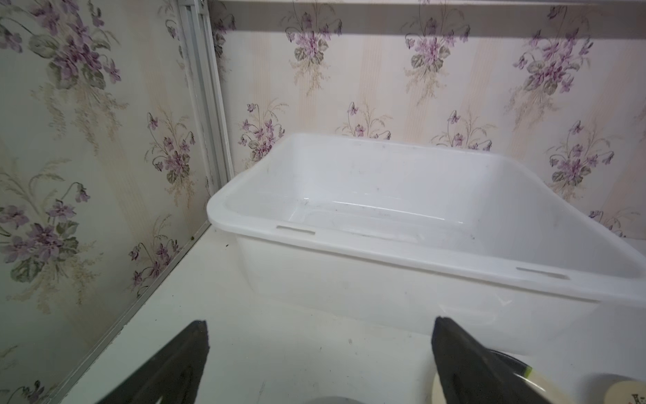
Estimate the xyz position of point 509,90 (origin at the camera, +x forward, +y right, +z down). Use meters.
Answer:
(0.455, 0.364, -0.204)

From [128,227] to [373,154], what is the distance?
1.418 ft

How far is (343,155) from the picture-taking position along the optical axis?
48.4cm

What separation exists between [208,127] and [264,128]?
11.9 centimetres

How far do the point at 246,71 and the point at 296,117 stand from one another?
0.14 m

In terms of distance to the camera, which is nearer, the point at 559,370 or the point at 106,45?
the point at 559,370

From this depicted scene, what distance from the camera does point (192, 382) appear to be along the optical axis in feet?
0.28

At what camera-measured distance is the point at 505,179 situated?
400 mm

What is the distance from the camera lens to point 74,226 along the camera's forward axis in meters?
0.28

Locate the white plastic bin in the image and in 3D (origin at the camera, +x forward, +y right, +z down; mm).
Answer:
(389,253), at (203, 57, 41)

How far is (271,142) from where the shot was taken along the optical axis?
0.56 metres

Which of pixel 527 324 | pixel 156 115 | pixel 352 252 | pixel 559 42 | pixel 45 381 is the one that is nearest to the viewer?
pixel 352 252

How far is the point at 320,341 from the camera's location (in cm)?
28.5

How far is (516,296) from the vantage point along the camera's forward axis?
221 millimetres

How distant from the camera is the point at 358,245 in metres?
0.21

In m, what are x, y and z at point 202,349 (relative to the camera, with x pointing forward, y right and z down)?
(0.091, -0.047, 0.053)

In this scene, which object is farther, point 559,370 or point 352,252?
point 559,370

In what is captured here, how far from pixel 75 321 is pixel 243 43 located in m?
0.51
